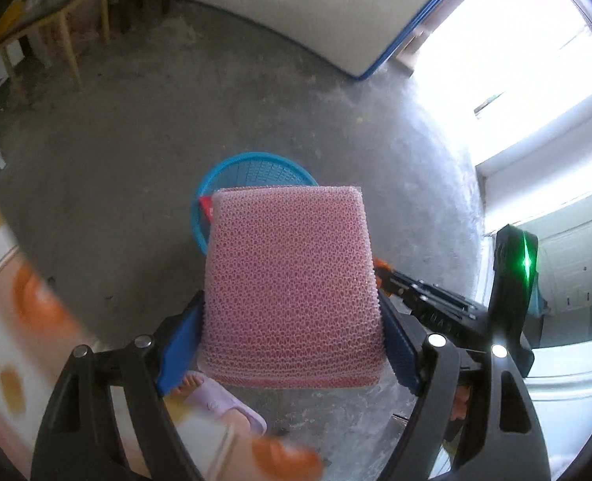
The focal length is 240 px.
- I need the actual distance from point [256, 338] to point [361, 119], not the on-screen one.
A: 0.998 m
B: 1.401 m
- A: 0.998 m
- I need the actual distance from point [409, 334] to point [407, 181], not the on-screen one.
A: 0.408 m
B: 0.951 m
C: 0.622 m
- B: 0.951 m
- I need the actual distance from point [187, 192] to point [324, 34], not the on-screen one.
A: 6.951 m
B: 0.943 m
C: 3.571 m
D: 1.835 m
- B: 0.943 m
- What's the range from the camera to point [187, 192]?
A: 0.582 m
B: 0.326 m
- A: 0.582 m
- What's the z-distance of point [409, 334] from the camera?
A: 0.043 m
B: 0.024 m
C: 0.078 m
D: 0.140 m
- C: 0.078 m
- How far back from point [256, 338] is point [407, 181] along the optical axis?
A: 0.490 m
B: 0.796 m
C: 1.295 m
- B: 0.796 m
